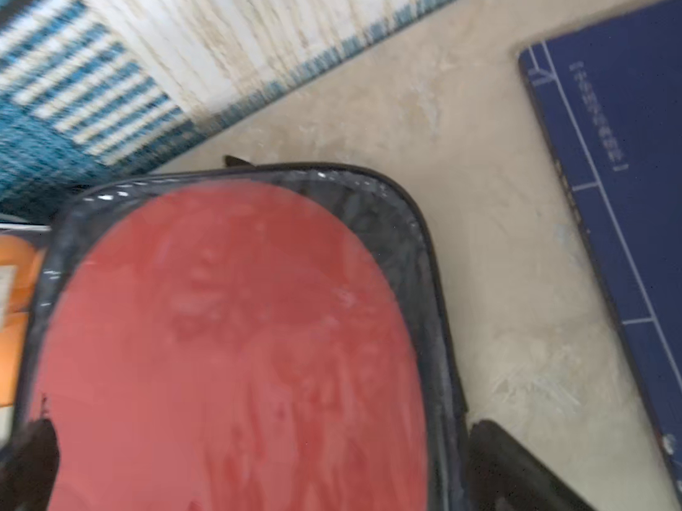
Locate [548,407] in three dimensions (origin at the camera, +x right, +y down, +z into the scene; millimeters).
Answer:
(72, 51, 174)

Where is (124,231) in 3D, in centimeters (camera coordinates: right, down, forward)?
(-9.6, -1.0, 17.0)

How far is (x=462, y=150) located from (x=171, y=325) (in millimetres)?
150

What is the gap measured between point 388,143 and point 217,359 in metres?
0.129

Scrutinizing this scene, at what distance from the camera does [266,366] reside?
0.161 metres

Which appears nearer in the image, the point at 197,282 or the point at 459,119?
the point at 197,282

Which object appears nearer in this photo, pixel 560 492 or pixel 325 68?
pixel 560 492

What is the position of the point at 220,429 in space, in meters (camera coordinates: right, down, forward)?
(-0.045, 0.059, 0.154)

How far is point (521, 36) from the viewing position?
214 mm

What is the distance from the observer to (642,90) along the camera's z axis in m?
0.184

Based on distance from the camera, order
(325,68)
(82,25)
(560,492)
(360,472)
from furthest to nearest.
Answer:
(325,68), (82,25), (360,472), (560,492)

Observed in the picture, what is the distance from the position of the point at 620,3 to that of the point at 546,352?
0.151 m

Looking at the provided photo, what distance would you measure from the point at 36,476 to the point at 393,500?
0.377 ft

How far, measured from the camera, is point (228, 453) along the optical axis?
0.499 feet

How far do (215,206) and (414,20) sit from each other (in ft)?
0.548

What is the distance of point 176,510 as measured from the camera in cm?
14.5

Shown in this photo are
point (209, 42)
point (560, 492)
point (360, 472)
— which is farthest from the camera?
point (209, 42)

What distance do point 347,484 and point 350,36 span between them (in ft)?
0.714

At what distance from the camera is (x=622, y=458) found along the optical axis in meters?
0.167

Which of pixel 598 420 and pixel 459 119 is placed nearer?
pixel 598 420

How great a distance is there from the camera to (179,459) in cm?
15.0

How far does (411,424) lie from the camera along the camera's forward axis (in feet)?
0.532

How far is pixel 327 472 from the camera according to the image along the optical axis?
0.509 feet
